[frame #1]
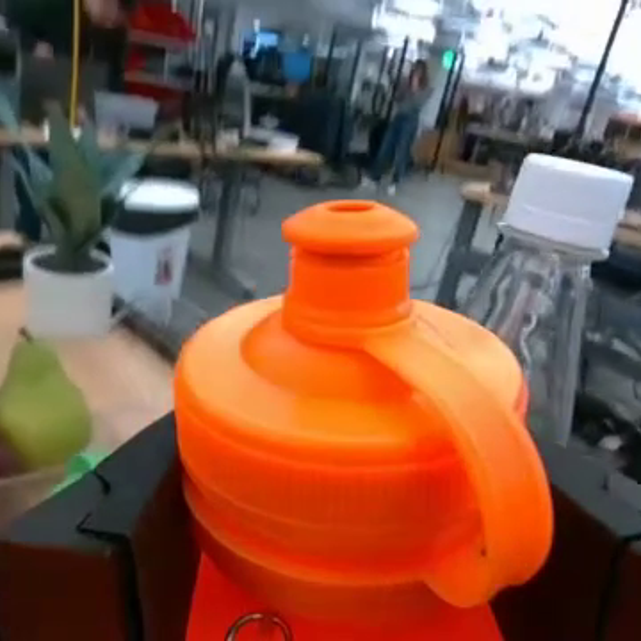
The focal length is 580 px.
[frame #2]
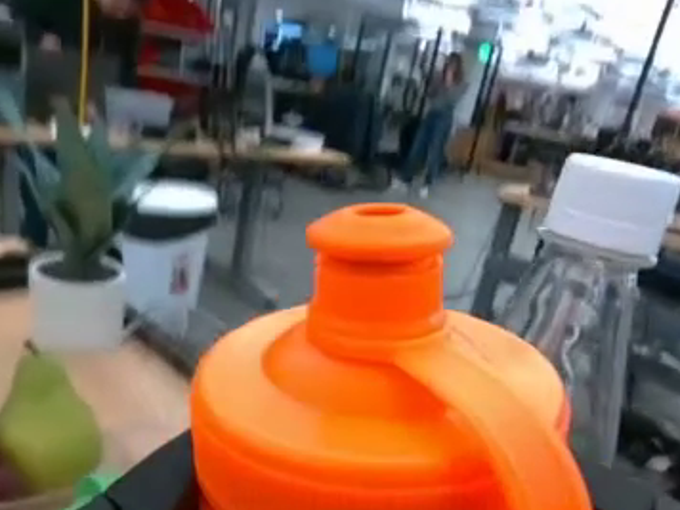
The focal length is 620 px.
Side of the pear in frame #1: left.
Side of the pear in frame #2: left.
